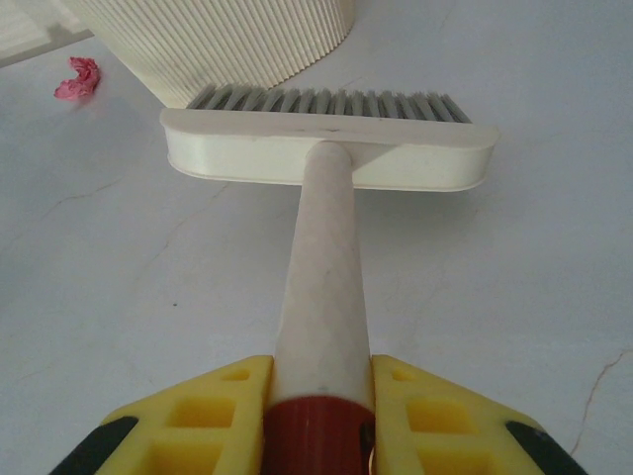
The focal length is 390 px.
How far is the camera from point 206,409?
7.6 cm

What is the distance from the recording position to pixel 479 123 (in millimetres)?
248

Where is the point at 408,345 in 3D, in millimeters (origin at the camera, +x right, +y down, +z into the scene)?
(48, 55, 197)

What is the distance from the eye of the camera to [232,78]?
31.8 centimetres

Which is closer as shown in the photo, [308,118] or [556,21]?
[308,118]

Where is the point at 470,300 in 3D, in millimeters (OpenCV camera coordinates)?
(79, 32, 197)

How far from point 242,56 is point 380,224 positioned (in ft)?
0.587

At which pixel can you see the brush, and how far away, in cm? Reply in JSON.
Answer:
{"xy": [326, 153], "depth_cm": 15.5}

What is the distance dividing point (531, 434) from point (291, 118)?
0.147m

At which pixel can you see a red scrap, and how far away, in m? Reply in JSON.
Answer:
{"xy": [77, 77], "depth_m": 0.452}

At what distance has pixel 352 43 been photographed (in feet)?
1.089

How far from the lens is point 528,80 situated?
0.823ft

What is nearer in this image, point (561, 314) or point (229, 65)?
point (561, 314)

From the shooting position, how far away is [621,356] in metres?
0.165

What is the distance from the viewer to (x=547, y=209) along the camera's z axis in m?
0.206

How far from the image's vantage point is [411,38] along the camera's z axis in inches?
12.20

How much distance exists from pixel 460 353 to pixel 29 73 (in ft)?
2.225

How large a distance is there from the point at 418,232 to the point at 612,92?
14.1 centimetres

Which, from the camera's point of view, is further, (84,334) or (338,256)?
(84,334)
